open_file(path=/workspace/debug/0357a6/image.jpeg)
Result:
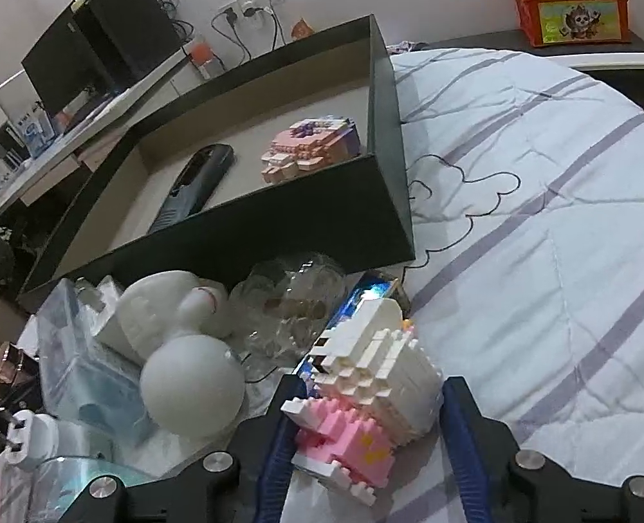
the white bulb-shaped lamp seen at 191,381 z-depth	14.0 cm.
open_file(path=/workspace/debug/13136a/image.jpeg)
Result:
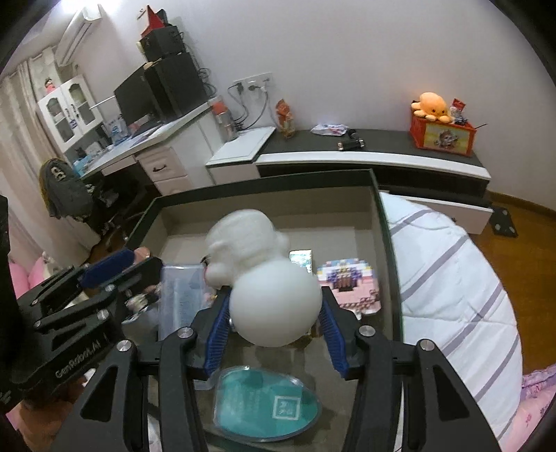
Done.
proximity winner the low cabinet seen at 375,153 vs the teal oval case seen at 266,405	The teal oval case.
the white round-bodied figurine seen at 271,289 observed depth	9.3 cm.
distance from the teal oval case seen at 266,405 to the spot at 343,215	19.0 cm.
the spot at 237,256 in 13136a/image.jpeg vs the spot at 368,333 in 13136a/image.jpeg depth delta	2.7 cm.
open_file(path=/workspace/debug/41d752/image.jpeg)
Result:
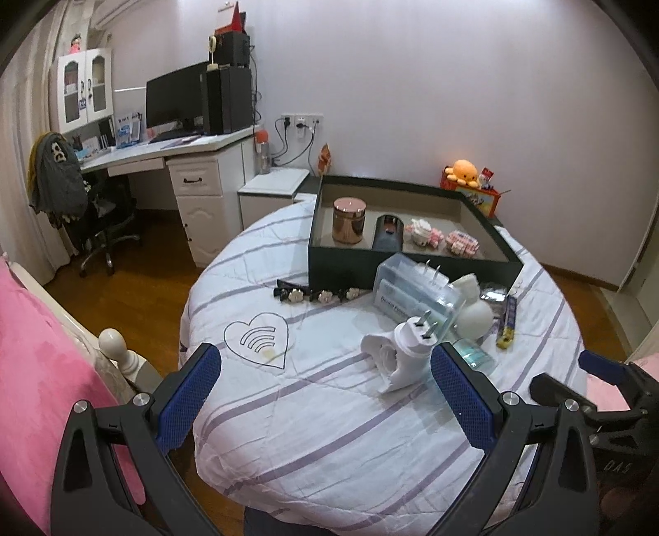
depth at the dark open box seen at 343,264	27.3 cm.
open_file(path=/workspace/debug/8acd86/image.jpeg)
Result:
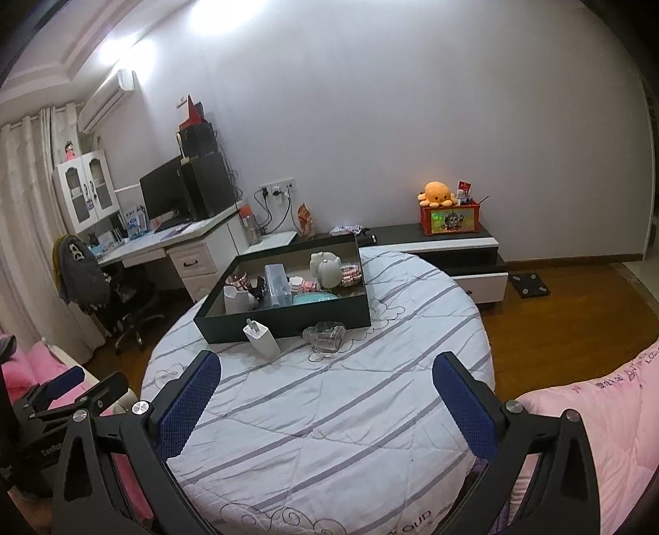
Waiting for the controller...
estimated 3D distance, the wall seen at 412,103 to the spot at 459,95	30.4 cm.
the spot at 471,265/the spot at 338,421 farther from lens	The spot at 471,265.
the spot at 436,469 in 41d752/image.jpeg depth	13.5 cm.
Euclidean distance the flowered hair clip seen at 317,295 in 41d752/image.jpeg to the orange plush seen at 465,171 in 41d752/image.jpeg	125.9 cm.
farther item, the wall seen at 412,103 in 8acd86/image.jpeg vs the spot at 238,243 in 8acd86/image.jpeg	The spot at 238,243 in 8acd86/image.jpeg.
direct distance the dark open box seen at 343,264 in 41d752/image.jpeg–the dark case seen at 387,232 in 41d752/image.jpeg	12.4 cm.
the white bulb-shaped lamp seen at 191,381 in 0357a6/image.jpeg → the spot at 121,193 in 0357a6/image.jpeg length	29.2 cm.
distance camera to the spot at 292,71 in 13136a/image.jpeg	88.4 cm.
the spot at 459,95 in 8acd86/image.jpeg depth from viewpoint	100.4 cm.
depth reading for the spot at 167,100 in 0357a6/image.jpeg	116.9 cm.
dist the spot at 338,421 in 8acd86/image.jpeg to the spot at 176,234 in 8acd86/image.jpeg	138.3 cm.
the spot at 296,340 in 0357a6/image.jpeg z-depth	15.0 cm.
